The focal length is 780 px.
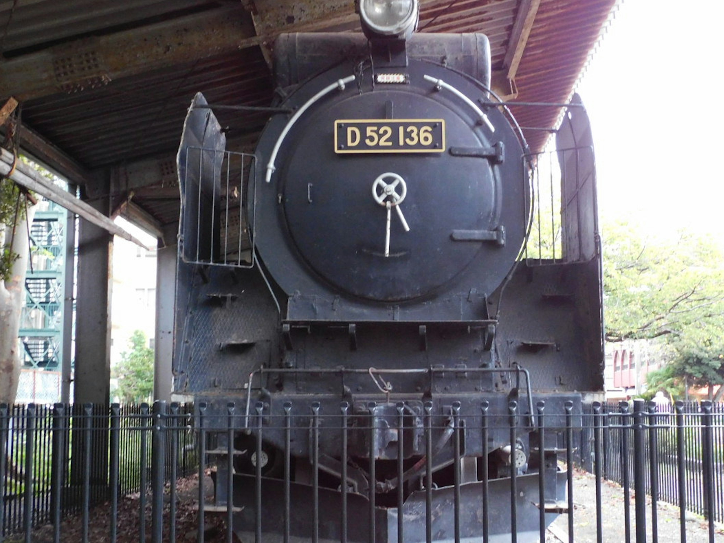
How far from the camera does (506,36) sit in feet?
32.3

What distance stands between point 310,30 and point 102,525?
5591 mm

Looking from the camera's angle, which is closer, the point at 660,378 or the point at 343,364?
the point at 343,364

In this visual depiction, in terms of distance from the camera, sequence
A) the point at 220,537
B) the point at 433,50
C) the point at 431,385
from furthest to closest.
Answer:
the point at 220,537
the point at 433,50
the point at 431,385

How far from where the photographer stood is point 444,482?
521 cm

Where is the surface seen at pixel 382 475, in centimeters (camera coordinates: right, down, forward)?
(13, 131, 495)

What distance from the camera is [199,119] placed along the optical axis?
5580 millimetres

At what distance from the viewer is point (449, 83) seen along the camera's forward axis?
5384mm

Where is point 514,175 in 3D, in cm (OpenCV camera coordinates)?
(101, -64, 516)

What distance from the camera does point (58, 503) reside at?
3.76 meters

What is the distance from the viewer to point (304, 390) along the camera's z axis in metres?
4.91

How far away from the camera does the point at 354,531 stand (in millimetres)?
4621

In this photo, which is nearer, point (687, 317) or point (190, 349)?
point (190, 349)

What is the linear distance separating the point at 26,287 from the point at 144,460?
759 inches

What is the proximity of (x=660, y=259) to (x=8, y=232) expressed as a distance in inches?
577

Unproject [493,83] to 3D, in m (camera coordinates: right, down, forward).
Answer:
(1.78, -2.53, 10.56)

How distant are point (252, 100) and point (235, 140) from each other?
3.52 ft

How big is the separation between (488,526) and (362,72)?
3058 mm

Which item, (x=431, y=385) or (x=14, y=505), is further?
(x=14, y=505)

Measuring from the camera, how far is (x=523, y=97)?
11.9m

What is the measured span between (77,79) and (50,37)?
45cm

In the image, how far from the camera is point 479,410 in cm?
457

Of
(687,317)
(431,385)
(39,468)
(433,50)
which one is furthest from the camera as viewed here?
(687,317)
